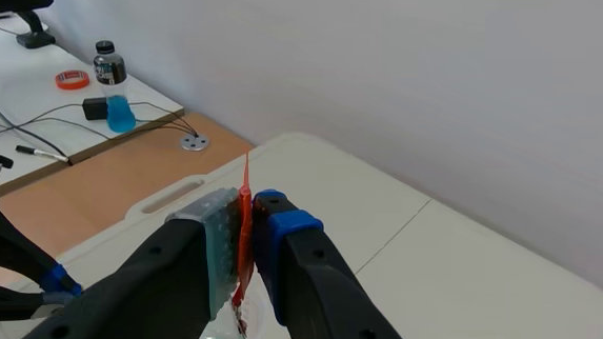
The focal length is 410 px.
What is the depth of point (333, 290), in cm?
7.7
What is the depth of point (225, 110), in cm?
109.0
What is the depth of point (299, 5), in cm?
77.4
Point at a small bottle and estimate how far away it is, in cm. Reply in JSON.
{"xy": [106, 62], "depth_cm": 95.5}
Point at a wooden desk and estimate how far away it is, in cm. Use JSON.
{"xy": [104, 160], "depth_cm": 99.8}
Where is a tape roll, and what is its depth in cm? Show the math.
Pixel: (72, 79)
Endpoints: (55, 80), (89, 80)
Size in the image = 89 - 55 = 34 px
Physical size ≈ 10.6 cm
Distance from the camera = focal length · physical size / size in the image = 410 · 10.6 / 34 = 127.8 cm
